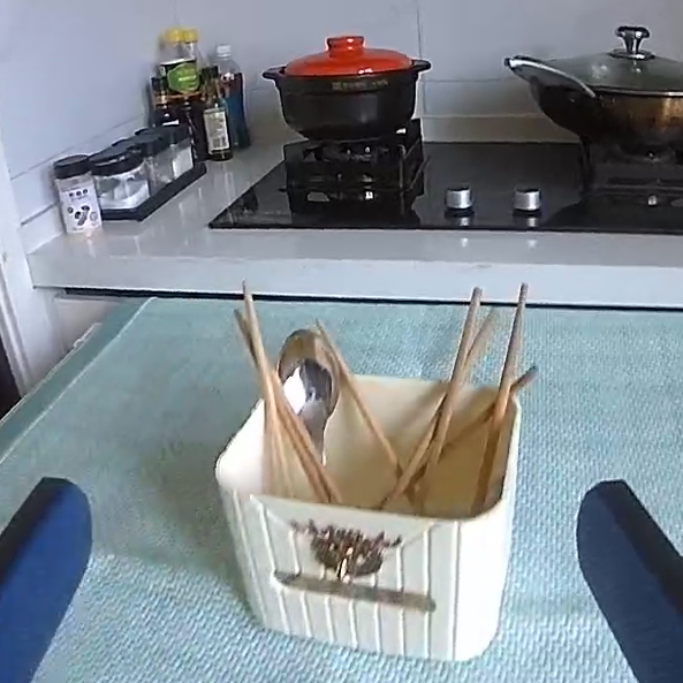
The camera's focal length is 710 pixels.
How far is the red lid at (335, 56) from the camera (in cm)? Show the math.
Physical size: about 15.6 cm
Opposite edges: (293, 60), (395, 51)
Size in pixels = sqrt((395 - 293)^2 + (60 - 51)^2) = 102 px
Distance = focal length * physical size / size in pixels = 710 * 15.6 / 102 = 108.6 cm
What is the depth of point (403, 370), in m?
0.698
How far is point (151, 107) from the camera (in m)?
1.257
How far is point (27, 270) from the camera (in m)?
0.938
